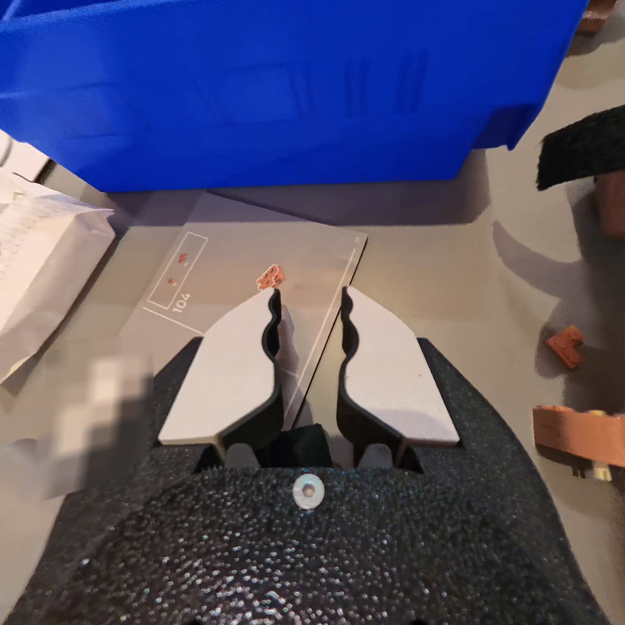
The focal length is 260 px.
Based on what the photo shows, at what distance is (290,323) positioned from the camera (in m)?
0.155

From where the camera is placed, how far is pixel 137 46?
104 mm

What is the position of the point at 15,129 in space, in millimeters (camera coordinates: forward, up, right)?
(151, 106, -171)

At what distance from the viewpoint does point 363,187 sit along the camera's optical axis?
178mm

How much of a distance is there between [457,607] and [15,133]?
272mm

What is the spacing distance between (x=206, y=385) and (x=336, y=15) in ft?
0.421

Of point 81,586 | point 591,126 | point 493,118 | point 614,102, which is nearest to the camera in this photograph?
point 81,586

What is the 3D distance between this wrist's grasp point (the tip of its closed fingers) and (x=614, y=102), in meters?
0.230

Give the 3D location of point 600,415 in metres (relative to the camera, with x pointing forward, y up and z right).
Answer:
(0.100, -0.039, 0.109)

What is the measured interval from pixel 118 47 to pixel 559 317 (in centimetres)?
23.5

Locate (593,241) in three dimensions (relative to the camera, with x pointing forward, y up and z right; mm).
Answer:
(145, 40, 155)

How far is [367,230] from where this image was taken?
16.8cm

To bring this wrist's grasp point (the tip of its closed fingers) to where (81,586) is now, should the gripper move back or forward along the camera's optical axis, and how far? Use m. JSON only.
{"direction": "back", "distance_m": 0.105}

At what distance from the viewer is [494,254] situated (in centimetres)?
15.1

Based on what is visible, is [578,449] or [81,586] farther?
[578,449]

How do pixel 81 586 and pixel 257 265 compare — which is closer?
pixel 81 586

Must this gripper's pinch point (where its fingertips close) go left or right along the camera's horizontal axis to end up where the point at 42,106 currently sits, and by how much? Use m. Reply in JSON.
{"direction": "left", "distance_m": 0.139}

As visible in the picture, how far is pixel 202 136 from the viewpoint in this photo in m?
0.147

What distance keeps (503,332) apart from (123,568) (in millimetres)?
166

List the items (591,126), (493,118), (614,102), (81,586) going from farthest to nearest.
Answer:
(614,102), (493,118), (591,126), (81,586)

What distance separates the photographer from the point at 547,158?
11.0 centimetres

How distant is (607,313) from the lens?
0.133 m

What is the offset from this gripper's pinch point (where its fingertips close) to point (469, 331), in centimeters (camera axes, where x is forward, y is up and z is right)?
(-0.2, -2.1, 8.5)

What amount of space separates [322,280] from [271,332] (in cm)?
6.9

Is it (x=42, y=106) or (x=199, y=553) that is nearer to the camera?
(x=199, y=553)

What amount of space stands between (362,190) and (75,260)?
19.5 cm

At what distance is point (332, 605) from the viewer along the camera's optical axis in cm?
3.7
